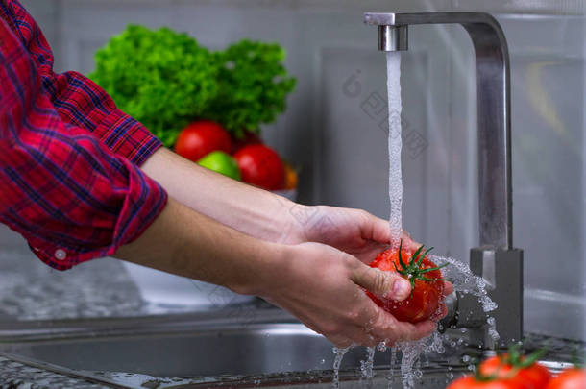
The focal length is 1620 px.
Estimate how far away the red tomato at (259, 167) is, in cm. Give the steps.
Opposite edges: (238, 167), (285, 167)
Real size ≈ 6.7 cm
Size in the image = 285 - 238 = 47 px
Depth = focal length * real size / size in the image = 1620 * 6.7 / 47 = 230.9 cm
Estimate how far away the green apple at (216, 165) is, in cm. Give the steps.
Opposite edges: (197, 161), (241, 179)
Real size ≈ 6.6 cm
Size in the image = sqrt((241 - 197)^2 + (179 - 161)^2) = 48 px
Depth = focal length * real size / size in the image = 1620 * 6.6 / 48 = 222.8 cm
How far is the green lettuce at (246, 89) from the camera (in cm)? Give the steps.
Opposite edges: (244, 39), (244, 138)
Real size ≈ 14.8 cm
Size in the image = 138 - 39 = 99 px
Depth = focal length * real size / size in the image = 1620 * 14.8 / 99 = 242.2 cm
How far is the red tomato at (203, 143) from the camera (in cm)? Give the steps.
Opposite edges: (174, 143), (233, 143)
Real size ≈ 8.5 cm
Size in the image = 233 - 174 = 59 px
Depth = focal length * real size / size in the image = 1620 * 8.5 / 59 = 233.4 cm
